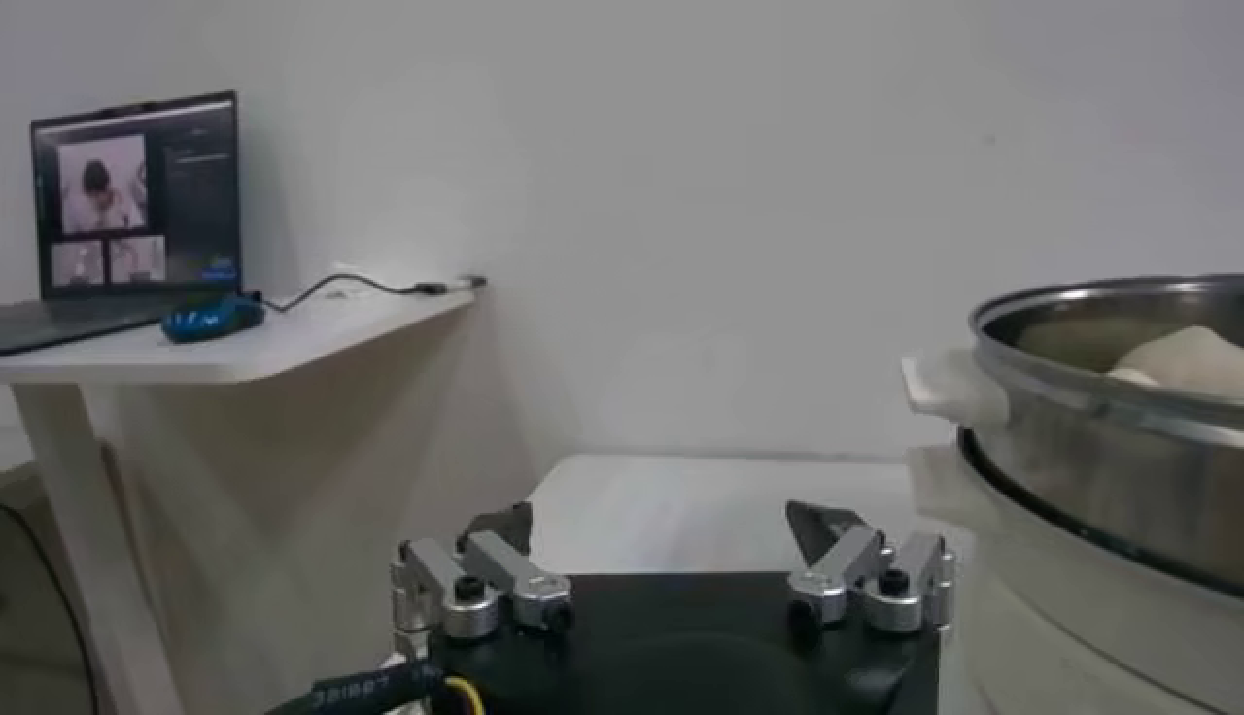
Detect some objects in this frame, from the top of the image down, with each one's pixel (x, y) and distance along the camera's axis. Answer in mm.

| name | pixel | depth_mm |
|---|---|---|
| black laptop | [138, 218] | 835 |
| blue computer mouse | [212, 319] | 548 |
| metal steamer pot | [1151, 476] | 241 |

